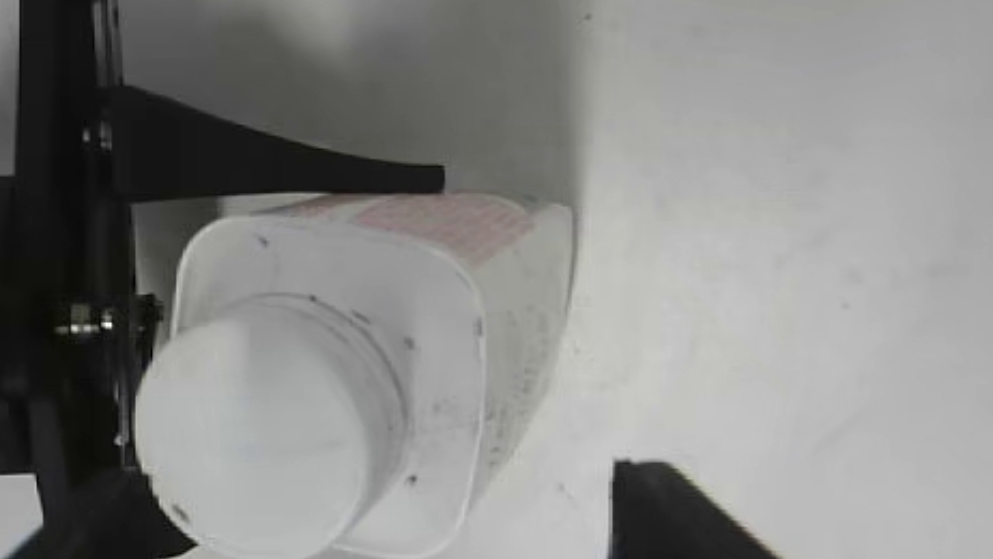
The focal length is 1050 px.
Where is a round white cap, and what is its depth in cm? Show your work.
Position in the image: (269, 413)
Opposite edges: (215, 317), (329, 544)
Apparent size = √((329 - 215)² + (544 - 317)²) = 254 px
True size ≈ 3.4 cm
Depth = focal length × true size / apparent size = 1050 × 3.4 / 254 = 14.1 cm
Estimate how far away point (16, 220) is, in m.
0.194
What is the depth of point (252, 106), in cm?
26.2
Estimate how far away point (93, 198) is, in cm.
20.4
